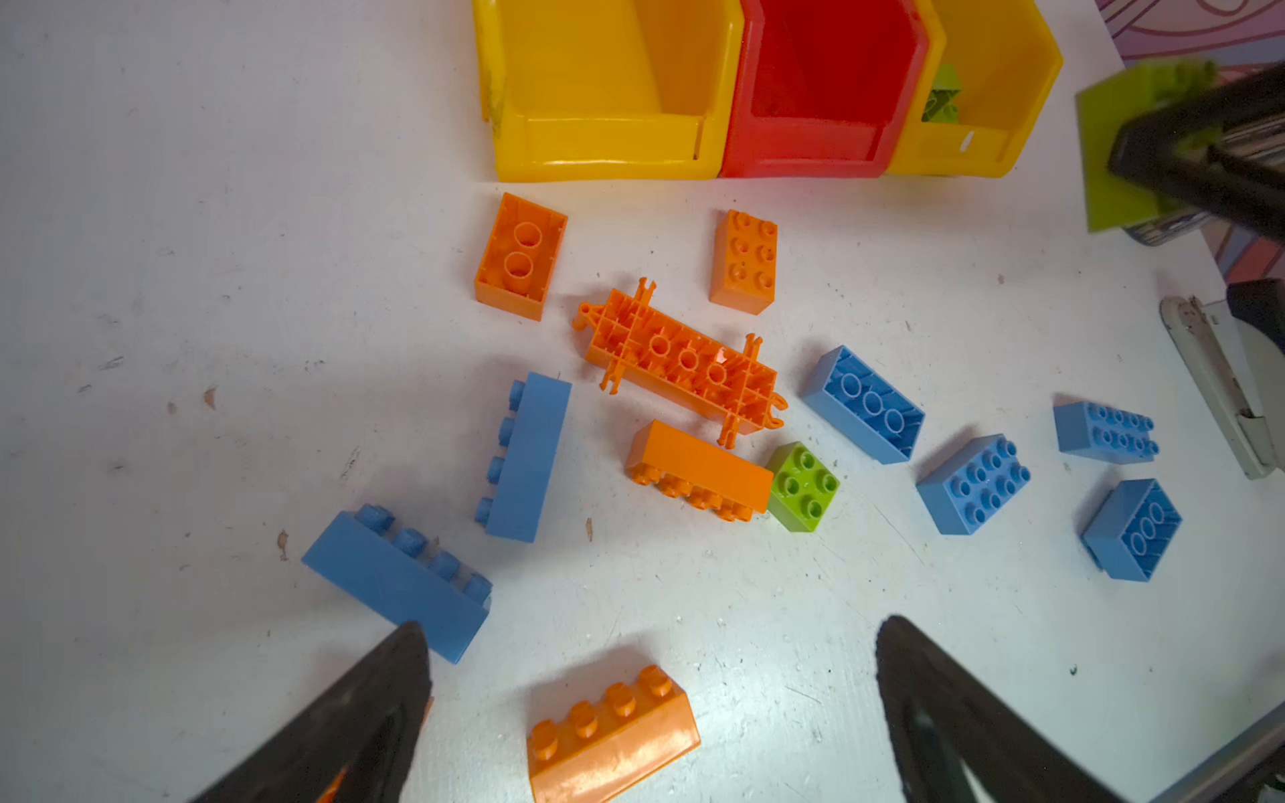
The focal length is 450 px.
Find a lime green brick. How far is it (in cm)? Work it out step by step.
Position in the image: (805, 486)
Edge pixels: (772, 514), (821, 463)
Apparent size = √((821 - 772)² + (514 - 463)²) = 71 px
Real size ≈ 3.6 cm
Distance = focal length · real size / apparent size = 450 · 3.6 / 71 = 22.8 cm
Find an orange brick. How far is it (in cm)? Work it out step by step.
Position in the image: (515, 274)
Edge pixels: (504, 309), (539, 206)
Apparent size = √((539 - 504)² + (309 - 206)²) = 109 px
Real size ≈ 5.1 cm
Distance = focal length · real size / apparent size = 450 · 5.1 / 109 = 21.1 cm
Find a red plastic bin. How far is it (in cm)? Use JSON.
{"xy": [832, 57], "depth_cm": 30.4}
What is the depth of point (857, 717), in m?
0.232
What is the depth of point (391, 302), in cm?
21.3
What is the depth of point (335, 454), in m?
0.192
